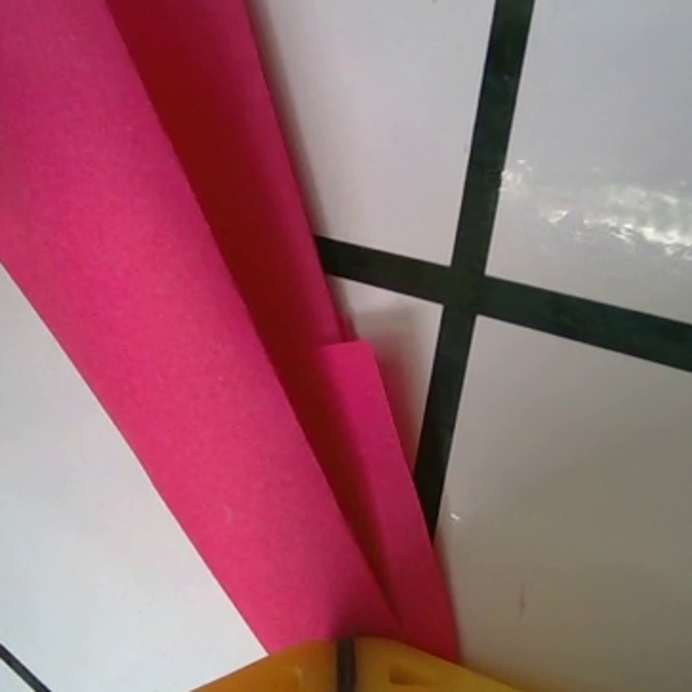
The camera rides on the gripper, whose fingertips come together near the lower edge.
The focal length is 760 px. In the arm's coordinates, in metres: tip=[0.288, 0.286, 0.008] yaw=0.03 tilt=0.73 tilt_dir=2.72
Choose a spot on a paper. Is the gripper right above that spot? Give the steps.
Paper: at (98, 128)
Going straight down, the gripper lands at: (360, 673)
Offset right in the picture: about -0.023 m
Offset up in the picture: about 0.066 m
Picture right, in the arm's axes = (cos(yaw), sin(yaw)) = (cos(0.03), sin(0.03)) = (1.000, 0.030)
Picture up, in the arm's axes = (-sin(yaw), cos(yaw)) = (-0.030, 1.000)
Move = offset right * picture right + offset up * picture up = -0.023 * (1.000, 0.030) + 0.066 * (-0.030, 1.000) = (-0.025, 0.065) m
Target = tip + move = (0.288, 0.286) + (-0.025, 0.065) = (0.263, 0.351) m
Distance to move = sqrt((-0.025)^2 + 0.065^2) = 0.070 m
Lined up (within 0.02 m)? 0.070 >= 0.02, so no
